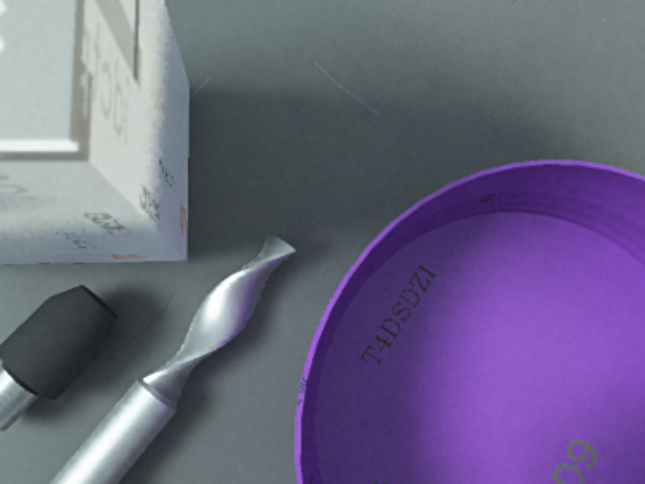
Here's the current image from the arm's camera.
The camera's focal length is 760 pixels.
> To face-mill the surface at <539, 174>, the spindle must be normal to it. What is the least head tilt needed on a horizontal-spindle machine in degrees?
4°.
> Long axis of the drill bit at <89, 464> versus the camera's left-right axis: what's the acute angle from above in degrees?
52°.
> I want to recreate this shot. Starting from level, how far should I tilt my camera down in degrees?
82°.
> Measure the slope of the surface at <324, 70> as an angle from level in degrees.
0°.
